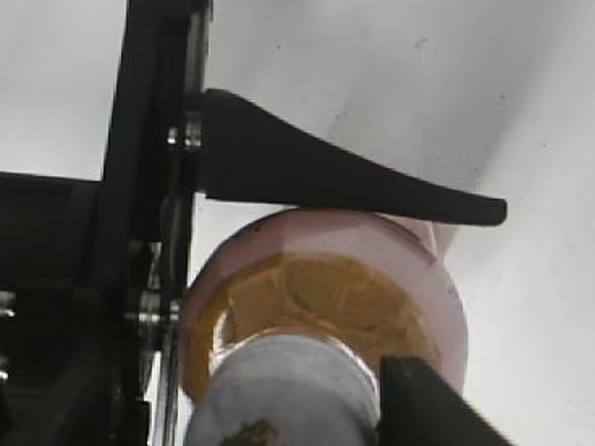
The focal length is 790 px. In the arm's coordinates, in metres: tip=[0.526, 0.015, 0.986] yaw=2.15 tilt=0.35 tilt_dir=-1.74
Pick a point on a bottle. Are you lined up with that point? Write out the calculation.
Bottle: at (316, 293)
Going straight down, the gripper lands at: (245, 421)
Offset right in the picture ≈ 0.004 m
Offset up in the picture ≈ 0.009 m
Picture right, in the arm's axes = (cos(yaw), sin(yaw)) = (cos(2.15), sin(2.15)) = (-0.547, 0.837)
Picture up, in the arm's axes = (-sin(yaw), cos(yaw)) = (-0.837, -0.547)
Move = offset right * picture right + offset up * picture up = 0.004 * (-0.547, 0.837) + 0.009 * (-0.837, -0.547) = (-0.010, -0.002) m
New position = tip + move = (0.526, 0.015) + (-0.010, -0.002) = (0.516, 0.013) m
Length of the move = sqrt((-0.010)^2 + (-0.002)^2) = 0.010 m
Lined up (within 0.02 m)? 0.010 < 0.02, so yes
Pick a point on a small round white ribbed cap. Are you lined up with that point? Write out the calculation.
Small round white ribbed cap: at (278, 438)
Going straight down, the gripper lands at: (245, 421)
Offset right in the picture ≈ 0.006 m
Offset up in the picture ≈ -0.002 m
Picture right, in the arm's axes = (cos(yaw), sin(yaw)) = (cos(2.15), sin(2.15)) = (-0.547, 0.837)
Picture up, in the arm's axes = (-sin(yaw), cos(yaw)) = (-0.837, -0.547)
Move = offset right * picture right + offset up * picture up = 0.006 * (-0.547, 0.837) + (-0.002) * (-0.837, -0.547) = (-0.002, 0.006) m
New position = tip + move = (0.526, 0.015) + (-0.002, 0.006) = (0.524, 0.021) m
Length of the move = sqrt((-0.002)^2 + 0.006^2) = 0.006 m
Lined up (within 0.02 m)? 0.006 < 0.02, so yes
